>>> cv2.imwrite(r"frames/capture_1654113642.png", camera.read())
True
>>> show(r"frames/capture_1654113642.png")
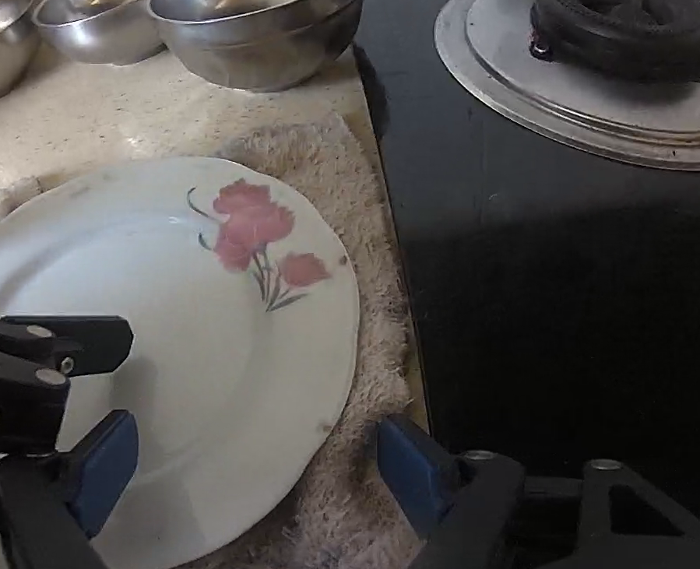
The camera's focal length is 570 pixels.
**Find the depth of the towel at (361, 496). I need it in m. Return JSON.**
{"estimate_m": 0.148}

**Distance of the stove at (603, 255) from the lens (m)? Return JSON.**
{"estimate_m": 0.190}

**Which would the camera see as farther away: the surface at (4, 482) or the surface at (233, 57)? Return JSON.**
{"estimate": "surface at (233, 57)"}

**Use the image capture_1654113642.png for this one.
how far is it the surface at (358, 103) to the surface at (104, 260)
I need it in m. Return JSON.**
{"estimate_m": 0.140}

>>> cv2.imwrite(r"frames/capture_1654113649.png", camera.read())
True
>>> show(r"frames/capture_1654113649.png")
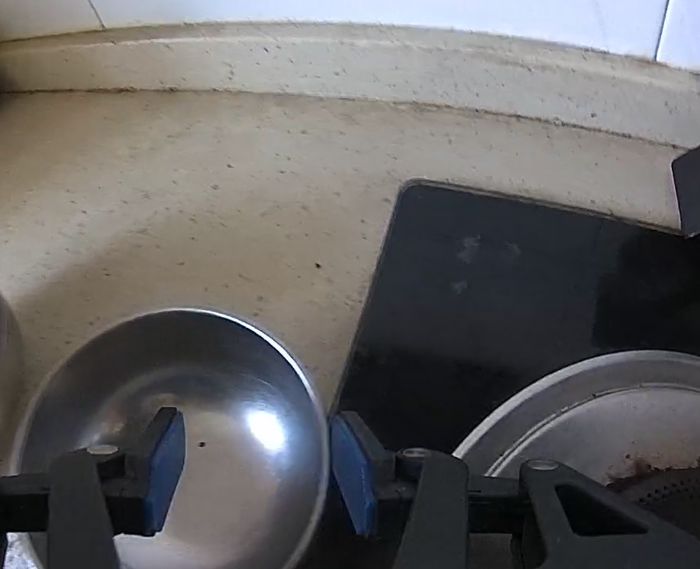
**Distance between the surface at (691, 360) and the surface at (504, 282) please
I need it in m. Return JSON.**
{"estimate_m": 0.091}

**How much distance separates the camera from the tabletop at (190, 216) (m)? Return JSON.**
{"estimate_m": 0.290}

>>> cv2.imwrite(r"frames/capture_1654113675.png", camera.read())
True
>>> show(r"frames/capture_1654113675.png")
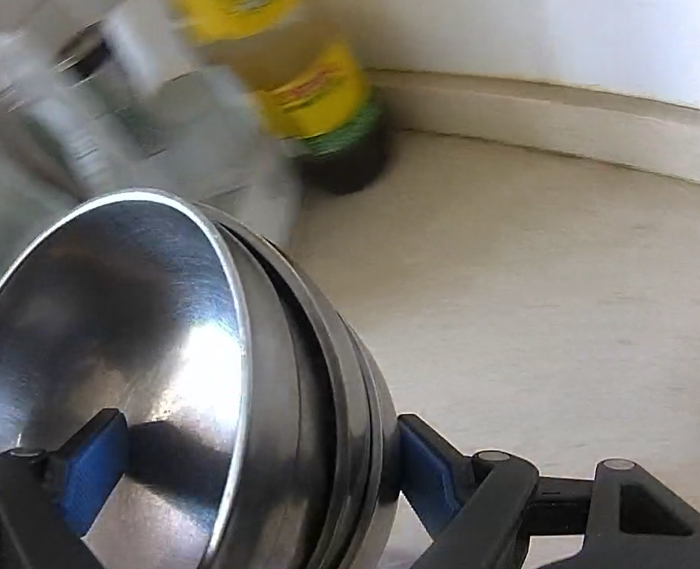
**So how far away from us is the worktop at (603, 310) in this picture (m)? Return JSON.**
{"estimate_m": 0.281}

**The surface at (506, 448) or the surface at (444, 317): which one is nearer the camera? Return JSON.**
{"estimate": "surface at (506, 448)"}

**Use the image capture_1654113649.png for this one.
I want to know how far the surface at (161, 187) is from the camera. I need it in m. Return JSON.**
{"estimate_m": 0.303}

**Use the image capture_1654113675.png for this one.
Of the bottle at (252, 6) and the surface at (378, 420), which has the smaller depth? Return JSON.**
{"estimate": "surface at (378, 420)"}

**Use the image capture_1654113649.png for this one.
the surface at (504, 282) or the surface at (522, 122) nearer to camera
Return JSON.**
{"estimate": "surface at (504, 282)"}

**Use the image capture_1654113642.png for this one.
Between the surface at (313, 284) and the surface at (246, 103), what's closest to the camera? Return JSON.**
{"estimate": "surface at (313, 284)"}

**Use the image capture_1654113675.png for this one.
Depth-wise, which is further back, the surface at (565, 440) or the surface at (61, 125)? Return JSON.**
{"estimate": "surface at (61, 125)"}

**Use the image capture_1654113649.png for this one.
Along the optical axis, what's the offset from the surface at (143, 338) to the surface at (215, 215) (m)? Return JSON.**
{"estimate_m": 0.112}

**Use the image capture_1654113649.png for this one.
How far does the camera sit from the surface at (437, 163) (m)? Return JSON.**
{"estimate_m": 0.287}

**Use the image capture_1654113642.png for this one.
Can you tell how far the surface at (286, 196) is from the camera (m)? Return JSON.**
{"estimate_m": 0.213}

